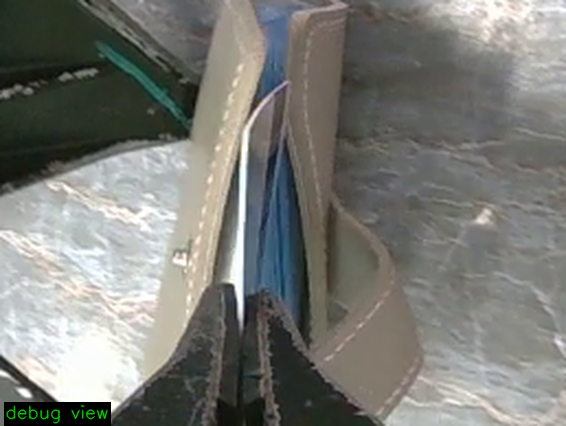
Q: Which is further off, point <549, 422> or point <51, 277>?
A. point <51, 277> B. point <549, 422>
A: A. point <51, 277>
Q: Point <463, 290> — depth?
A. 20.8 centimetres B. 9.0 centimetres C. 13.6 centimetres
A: A. 20.8 centimetres
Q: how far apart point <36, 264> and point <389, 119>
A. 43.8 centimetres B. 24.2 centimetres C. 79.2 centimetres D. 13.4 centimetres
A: D. 13.4 centimetres
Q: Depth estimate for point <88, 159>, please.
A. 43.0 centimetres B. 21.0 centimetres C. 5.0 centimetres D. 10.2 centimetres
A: B. 21.0 centimetres
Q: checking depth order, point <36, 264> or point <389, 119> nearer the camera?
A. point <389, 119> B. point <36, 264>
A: A. point <389, 119>
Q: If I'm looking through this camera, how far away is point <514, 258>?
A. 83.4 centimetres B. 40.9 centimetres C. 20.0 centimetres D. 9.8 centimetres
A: C. 20.0 centimetres
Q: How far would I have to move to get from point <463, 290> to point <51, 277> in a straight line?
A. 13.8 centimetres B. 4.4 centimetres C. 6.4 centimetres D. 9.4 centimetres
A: A. 13.8 centimetres
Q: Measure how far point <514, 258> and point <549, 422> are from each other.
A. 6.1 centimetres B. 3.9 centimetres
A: B. 3.9 centimetres
